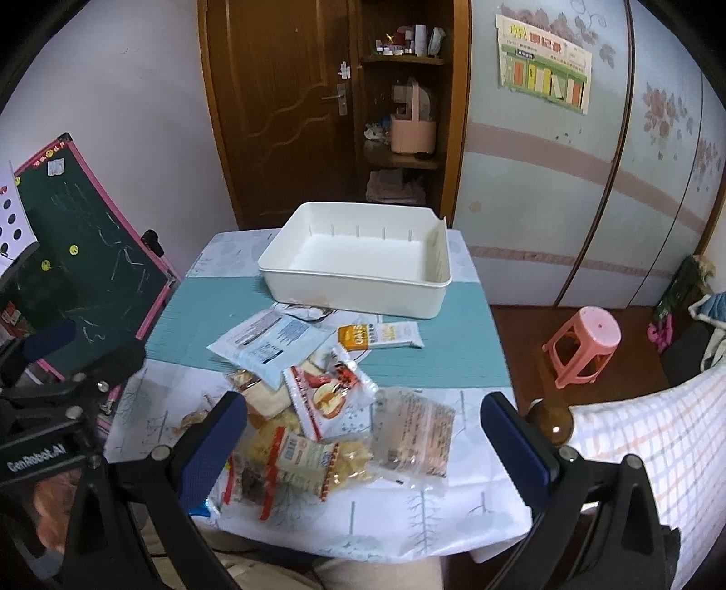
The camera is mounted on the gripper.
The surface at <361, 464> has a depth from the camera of 276 mm.
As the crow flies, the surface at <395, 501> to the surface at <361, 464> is 64 mm.
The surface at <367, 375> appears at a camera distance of 387 mm.
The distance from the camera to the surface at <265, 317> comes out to 415 mm.
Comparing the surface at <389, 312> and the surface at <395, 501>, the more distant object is the surface at <389, 312>.
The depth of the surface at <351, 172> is 1487 mm.
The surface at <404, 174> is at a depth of 1349 mm.
